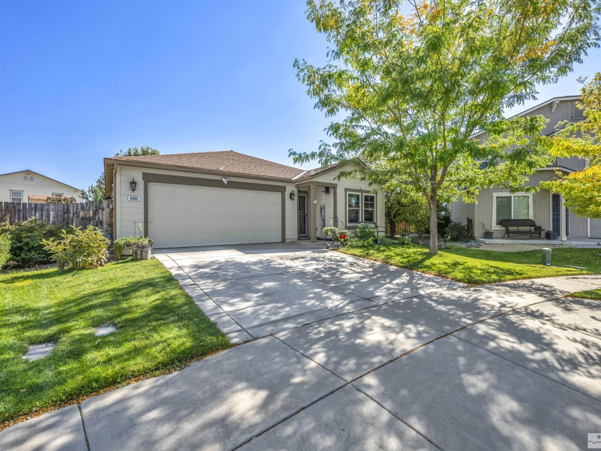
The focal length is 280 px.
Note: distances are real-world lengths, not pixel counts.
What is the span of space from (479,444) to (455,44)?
8.93 metres

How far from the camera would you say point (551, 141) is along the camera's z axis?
7.02 metres

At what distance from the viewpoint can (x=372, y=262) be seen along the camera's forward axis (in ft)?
25.5

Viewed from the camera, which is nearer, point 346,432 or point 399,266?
point 346,432

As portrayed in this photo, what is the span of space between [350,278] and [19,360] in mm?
4803

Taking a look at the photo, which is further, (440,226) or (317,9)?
(440,226)

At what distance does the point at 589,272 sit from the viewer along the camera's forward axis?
257 inches

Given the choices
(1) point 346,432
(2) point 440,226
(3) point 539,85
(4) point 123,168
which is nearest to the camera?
(1) point 346,432

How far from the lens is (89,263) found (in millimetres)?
6600

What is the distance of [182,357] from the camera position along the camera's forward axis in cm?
265

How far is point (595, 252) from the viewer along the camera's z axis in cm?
936

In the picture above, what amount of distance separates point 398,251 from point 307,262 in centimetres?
369

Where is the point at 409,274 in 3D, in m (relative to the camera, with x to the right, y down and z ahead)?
(2.56, 1.14, 6.27)

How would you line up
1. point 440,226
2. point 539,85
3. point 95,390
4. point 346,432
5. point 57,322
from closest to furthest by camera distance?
1. point 346,432
2. point 95,390
3. point 57,322
4. point 539,85
5. point 440,226

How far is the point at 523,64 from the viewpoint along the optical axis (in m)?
6.96

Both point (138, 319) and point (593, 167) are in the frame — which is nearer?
point (138, 319)

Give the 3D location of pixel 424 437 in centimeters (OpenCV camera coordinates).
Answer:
(77, 132, 167)

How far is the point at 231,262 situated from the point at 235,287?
239cm

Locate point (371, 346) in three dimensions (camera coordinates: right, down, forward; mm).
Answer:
(751, 1259, 2828)

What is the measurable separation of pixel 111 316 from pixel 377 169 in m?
8.17

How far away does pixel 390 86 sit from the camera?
23.1 feet

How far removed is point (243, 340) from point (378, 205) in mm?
12419

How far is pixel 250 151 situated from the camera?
15159 mm
